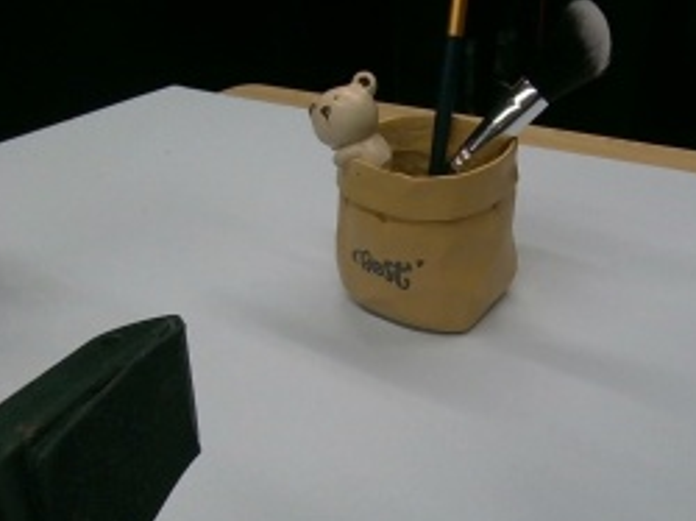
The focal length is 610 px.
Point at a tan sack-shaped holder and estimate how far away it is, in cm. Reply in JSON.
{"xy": [424, 227], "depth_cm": 24.1}
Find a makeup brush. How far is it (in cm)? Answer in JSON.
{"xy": [574, 54], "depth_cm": 22.8}
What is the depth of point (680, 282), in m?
0.297
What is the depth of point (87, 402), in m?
0.065
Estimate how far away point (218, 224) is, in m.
0.377
